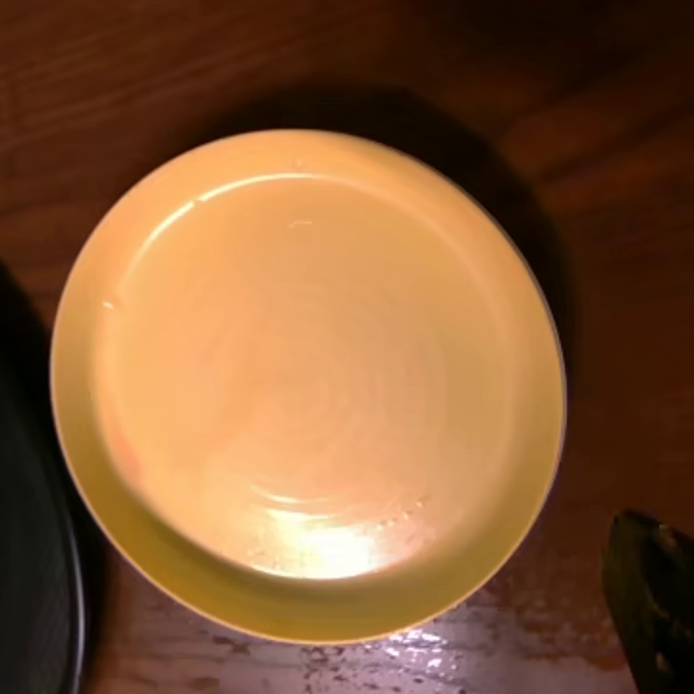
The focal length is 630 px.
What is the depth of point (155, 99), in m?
0.248
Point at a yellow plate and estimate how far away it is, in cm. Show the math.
Position in the image: (309, 373)
Edges: (53, 387), (563, 387)
Apparent span = 563 - 53 = 510 px
True span ≈ 18.6 cm
Depth = focal length · true span / apparent span = 630 · 18.6 / 510 = 23.0 cm
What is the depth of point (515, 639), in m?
0.238
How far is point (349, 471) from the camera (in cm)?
24.0
